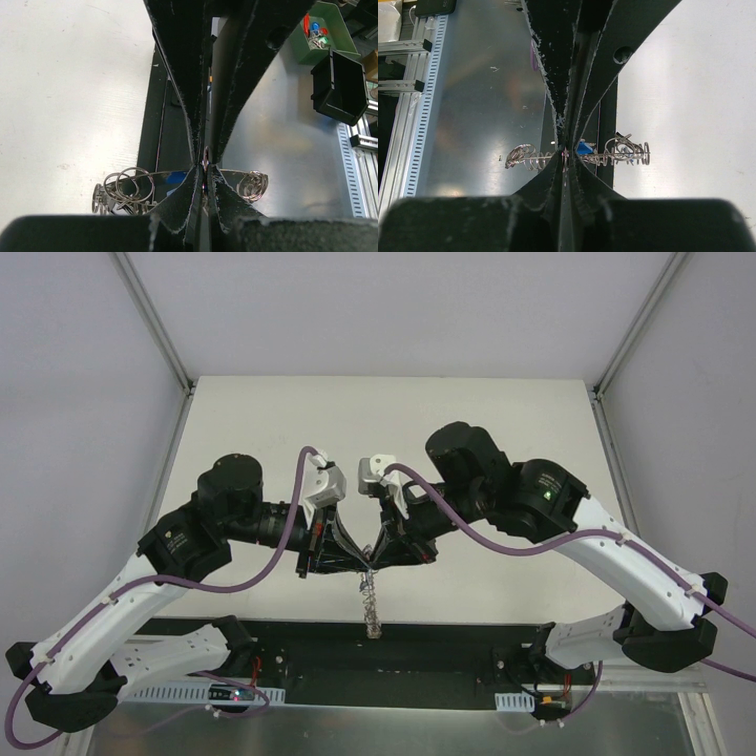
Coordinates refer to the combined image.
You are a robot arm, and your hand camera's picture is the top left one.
Prompt: Find the distance between the black bin at (x=340, y=87) and the camera. (in cm) Roughly is fine. Digits only.
Response: 76

Prompt: teleop here, will the black bin at (x=340, y=87) fit between the pads at 40 cm open?
Response: Yes

